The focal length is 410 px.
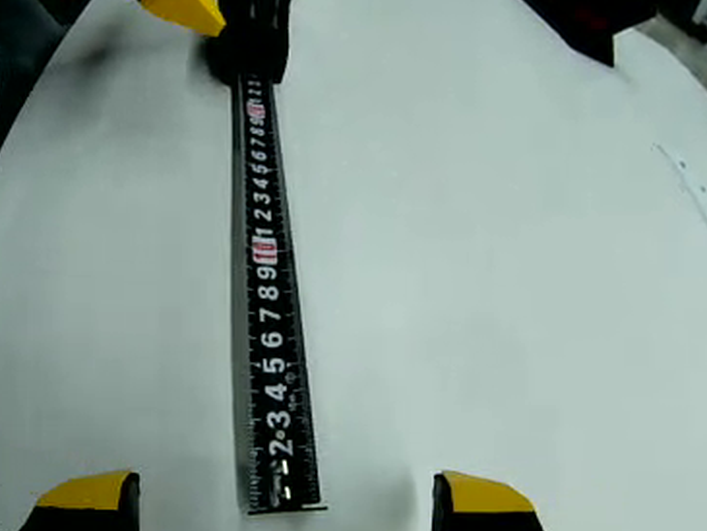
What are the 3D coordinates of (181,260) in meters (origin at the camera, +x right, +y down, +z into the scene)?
(-0.076, -0.002, 0.170)

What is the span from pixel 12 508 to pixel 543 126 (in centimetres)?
38.1

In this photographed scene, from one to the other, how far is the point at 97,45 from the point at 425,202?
29.1cm

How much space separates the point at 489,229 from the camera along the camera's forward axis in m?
0.210

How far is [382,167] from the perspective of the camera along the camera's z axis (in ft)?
0.717

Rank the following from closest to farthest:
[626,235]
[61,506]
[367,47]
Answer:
[61,506] < [626,235] < [367,47]

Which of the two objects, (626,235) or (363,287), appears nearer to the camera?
(363,287)

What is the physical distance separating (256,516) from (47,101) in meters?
0.292

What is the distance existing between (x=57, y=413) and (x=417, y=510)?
0.146 metres

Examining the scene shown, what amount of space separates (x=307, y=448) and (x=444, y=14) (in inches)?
15.65

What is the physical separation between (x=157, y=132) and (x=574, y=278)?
9.80 inches

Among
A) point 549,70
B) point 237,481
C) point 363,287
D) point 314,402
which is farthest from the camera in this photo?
point 549,70

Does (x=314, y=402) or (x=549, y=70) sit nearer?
(x=314, y=402)

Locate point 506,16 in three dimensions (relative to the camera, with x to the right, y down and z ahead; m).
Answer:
(0.187, -0.281, 0.386)

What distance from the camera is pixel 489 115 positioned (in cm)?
26.4

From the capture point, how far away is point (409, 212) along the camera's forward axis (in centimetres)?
20.6

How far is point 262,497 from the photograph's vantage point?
116 millimetres

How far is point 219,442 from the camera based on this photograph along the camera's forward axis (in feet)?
0.441

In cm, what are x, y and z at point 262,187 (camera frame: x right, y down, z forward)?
(-4.3, -3.7, 18.9)

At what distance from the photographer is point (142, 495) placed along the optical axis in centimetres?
11.8

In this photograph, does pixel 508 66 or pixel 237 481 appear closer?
pixel 237 481

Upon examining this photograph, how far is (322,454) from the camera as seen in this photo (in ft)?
0.459

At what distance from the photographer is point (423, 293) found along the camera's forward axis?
0.183 m
